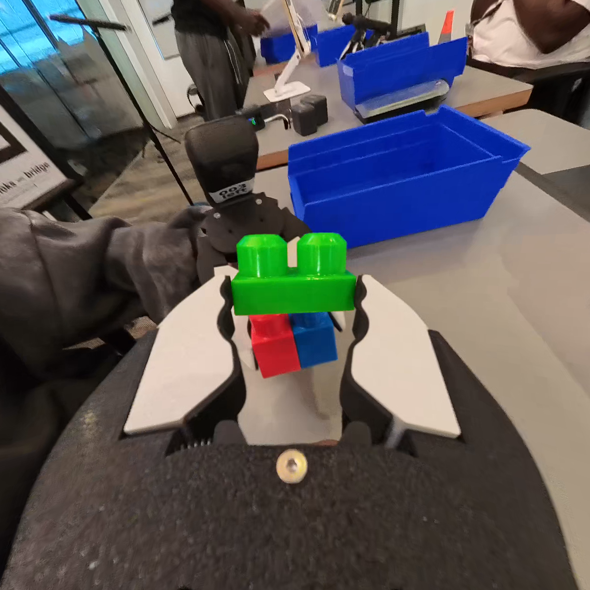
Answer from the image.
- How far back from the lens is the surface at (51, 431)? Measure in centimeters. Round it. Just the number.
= 32
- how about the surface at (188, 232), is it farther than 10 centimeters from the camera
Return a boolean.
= True
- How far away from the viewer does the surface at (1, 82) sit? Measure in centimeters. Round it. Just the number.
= 298
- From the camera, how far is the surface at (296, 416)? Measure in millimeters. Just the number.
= 257
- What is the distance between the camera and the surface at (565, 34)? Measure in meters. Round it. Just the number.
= 0.75
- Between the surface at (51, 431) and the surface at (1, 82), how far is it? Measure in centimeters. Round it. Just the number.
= 500
